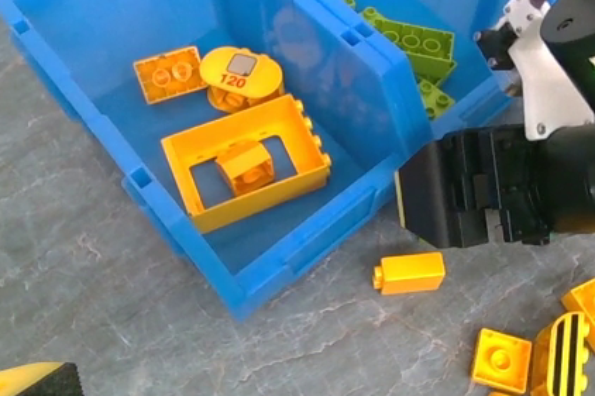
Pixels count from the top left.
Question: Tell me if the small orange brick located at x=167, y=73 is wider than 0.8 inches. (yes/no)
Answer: yes

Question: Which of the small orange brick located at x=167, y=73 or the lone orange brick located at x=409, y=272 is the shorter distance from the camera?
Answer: The lone orange brick is closer to the camera.

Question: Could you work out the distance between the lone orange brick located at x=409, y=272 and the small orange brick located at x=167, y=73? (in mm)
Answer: Just about 233 millimeters.

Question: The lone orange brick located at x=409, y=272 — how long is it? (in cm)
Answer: About 4.6 centimeters, I think.

